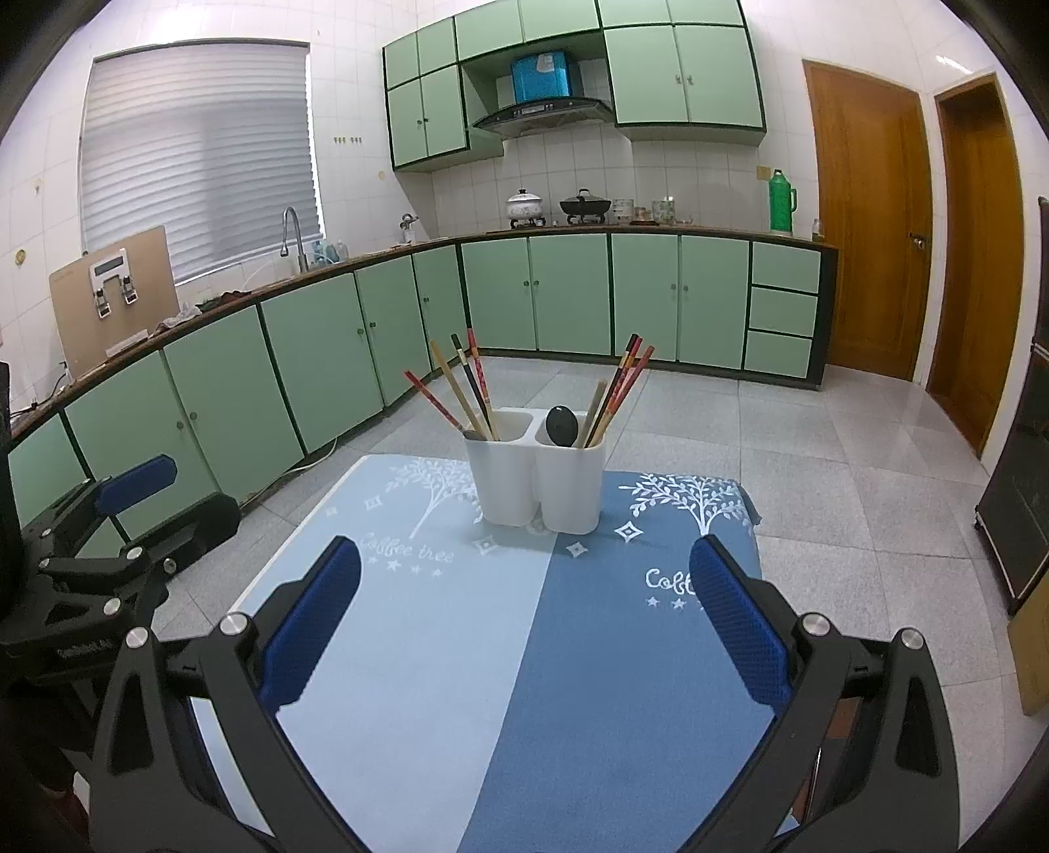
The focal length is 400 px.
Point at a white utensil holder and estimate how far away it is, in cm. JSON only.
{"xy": [522, 472], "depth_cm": 43.1}
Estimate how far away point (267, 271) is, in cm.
167.8
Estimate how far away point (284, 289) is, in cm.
132.0
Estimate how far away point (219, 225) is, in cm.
137.1
